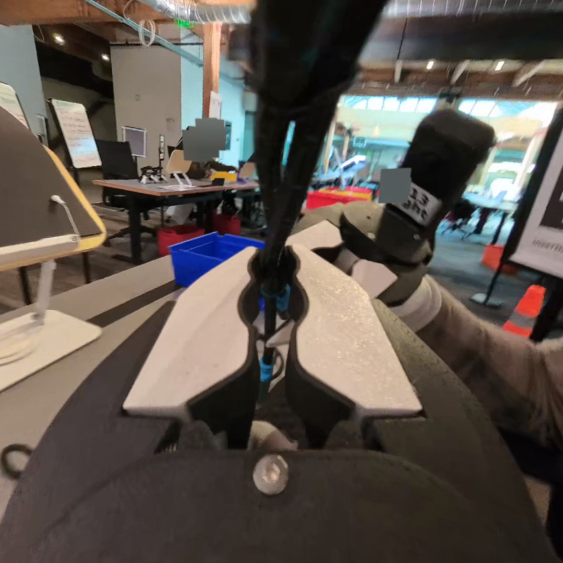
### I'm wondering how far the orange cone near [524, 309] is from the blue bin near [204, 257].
I get 131.6 centimetres.

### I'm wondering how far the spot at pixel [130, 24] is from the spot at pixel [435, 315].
I get 618.5 centimetres.

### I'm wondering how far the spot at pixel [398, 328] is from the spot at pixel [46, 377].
I get 50.9 centimetres.

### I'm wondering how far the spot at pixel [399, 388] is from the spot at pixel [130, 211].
I get 287.7 centimetres.

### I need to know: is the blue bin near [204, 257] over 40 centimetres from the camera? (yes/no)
yes

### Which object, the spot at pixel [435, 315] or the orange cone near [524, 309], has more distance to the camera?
The orange cone near [524, 309] is deeper.

